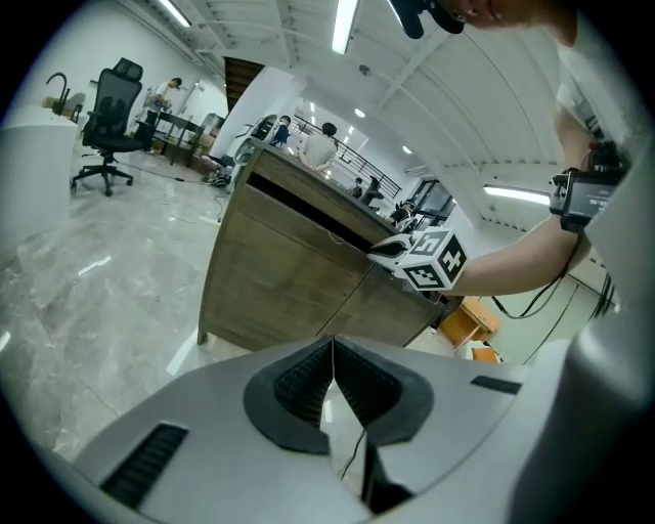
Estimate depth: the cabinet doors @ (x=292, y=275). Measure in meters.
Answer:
about 0.395 m
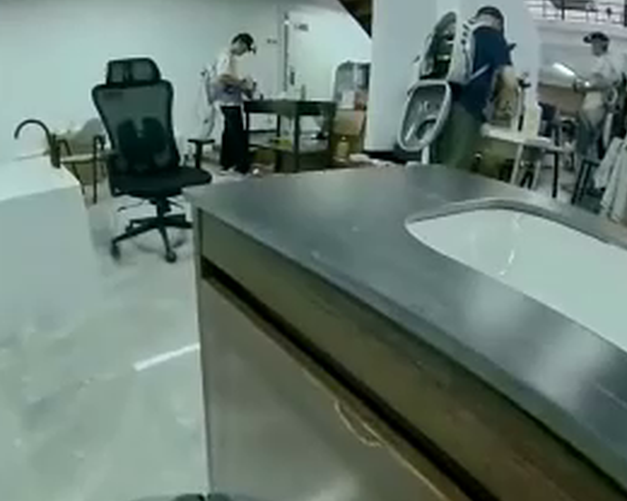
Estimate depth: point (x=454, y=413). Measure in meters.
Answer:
about 0.170 m
